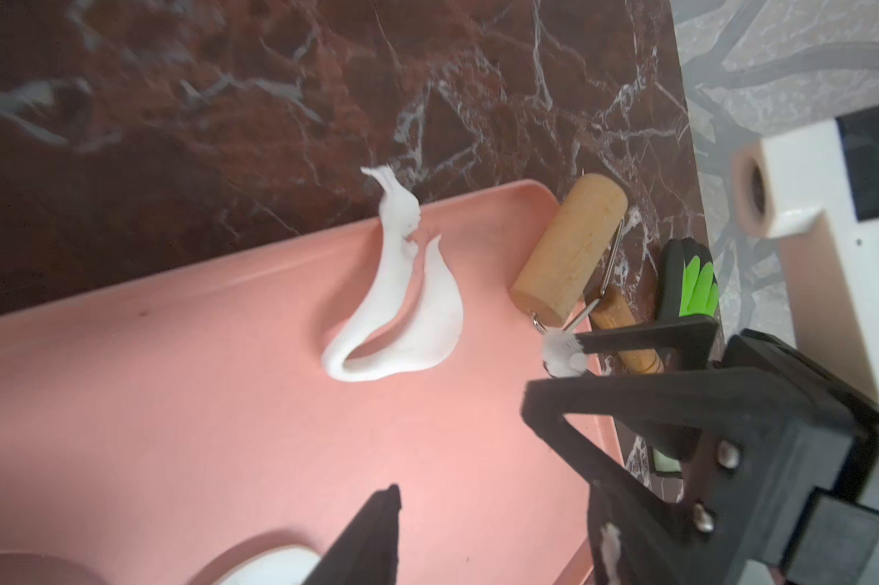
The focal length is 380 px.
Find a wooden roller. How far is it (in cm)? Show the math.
Position in the image: (548, 287)
Endpoints: (533, 313), (613, 181)
Span in the image = sqrt((613 - 533)**2 + (313 - 181)**2) = 154 px
Actual span ~ 9.7 cm
Depth = focal length * actual span / span in the image = 380 * 9.7 / 154 = 23.9 cm
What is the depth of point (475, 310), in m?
0.23
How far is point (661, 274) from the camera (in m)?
0.40
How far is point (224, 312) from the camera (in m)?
0.15
